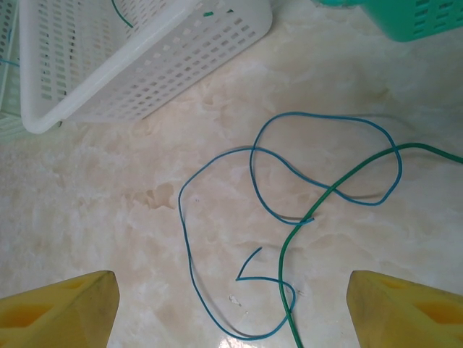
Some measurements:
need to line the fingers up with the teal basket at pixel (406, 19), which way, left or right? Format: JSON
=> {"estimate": "right"}
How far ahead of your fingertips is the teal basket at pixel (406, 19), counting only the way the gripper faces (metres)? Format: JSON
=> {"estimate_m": 0.111}
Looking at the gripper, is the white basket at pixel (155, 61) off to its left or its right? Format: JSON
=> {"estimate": "left"}
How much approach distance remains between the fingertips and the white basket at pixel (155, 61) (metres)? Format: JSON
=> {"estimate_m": 0.171}
